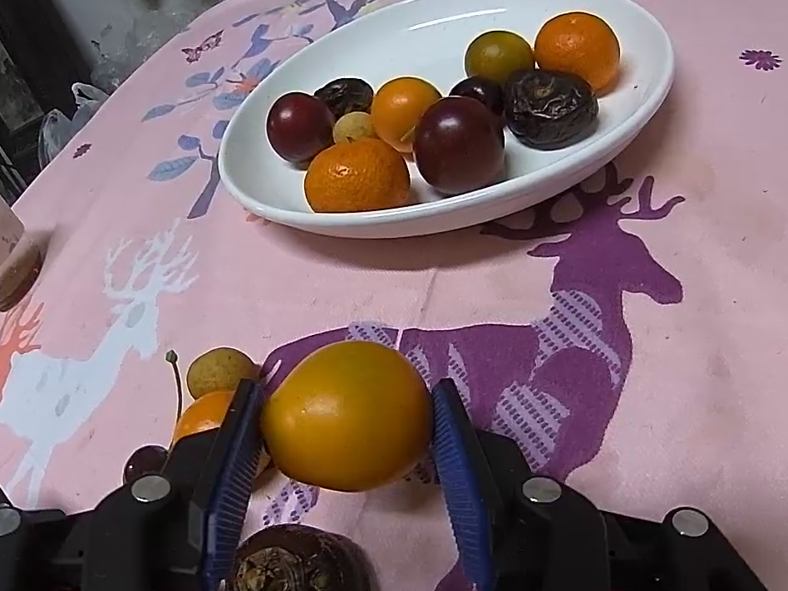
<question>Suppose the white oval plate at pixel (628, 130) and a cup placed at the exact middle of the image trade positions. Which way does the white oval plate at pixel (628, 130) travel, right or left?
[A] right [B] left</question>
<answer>[B]</answer>
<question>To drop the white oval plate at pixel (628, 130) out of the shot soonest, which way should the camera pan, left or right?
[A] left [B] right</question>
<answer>[A]</answer>
